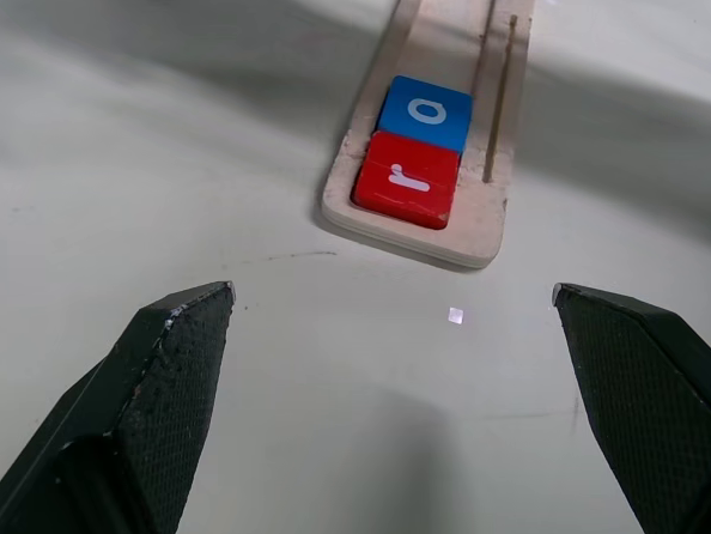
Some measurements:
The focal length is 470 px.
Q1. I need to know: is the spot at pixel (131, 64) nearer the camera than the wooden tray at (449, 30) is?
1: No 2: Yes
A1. 2

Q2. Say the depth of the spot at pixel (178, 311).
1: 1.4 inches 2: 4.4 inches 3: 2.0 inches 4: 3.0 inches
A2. 4

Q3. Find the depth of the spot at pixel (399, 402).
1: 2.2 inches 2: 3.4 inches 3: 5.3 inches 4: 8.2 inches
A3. 3

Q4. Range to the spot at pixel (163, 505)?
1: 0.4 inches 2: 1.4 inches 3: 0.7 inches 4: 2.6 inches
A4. 4

